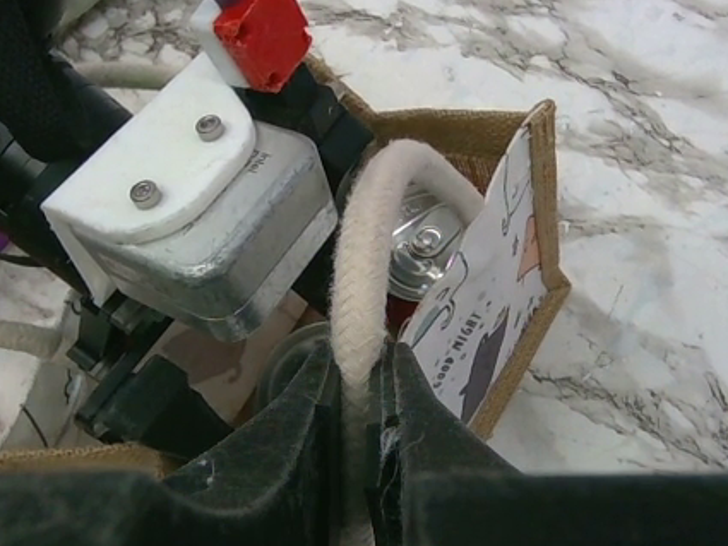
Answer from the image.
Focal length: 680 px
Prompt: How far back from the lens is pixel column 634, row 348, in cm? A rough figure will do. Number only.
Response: 35

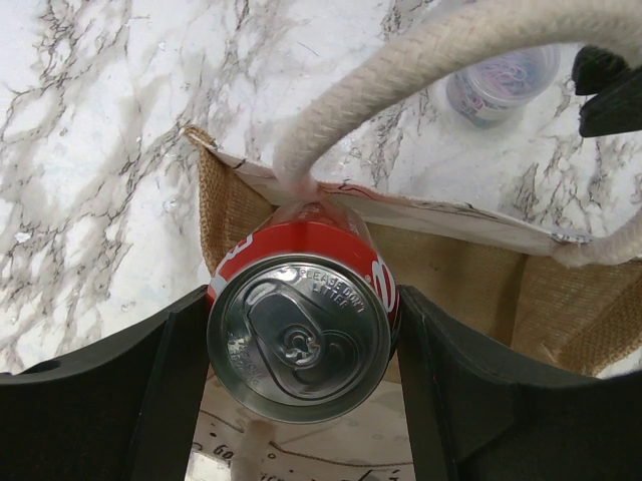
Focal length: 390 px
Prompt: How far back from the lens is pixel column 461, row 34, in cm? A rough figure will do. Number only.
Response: 7

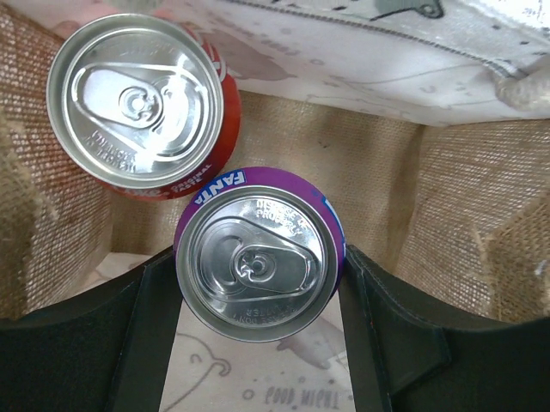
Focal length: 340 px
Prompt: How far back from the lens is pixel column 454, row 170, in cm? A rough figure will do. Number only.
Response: 18

